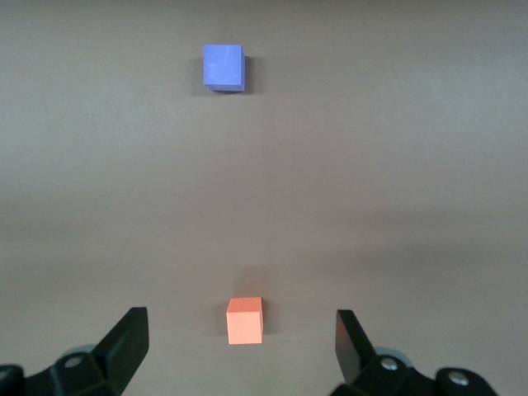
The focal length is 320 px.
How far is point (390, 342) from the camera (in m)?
0.641
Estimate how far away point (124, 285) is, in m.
0.627
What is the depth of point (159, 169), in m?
0.585
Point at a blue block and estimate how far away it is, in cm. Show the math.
Pixel: (224, 61)
Edges: (204, 68), (244, 68)
Size in pixels = 244 - 204 = 40 px
Real size ≈ 6.3 cm
Distance = focal length × real size / size in pixels = 320 × 6.3 / 40 = 50.4 cm
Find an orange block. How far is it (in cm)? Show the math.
Pixel: (244, 311)
Edges: (243, 298), (245, 343)
Size in pixels = √((245 - 243)² + (343 - 298)²) = 45 px
Real size ≈ 8.1 cm
Distance = focal length × real size / size in pixels = 320 × 8.1 / 45 = 57.6 cm
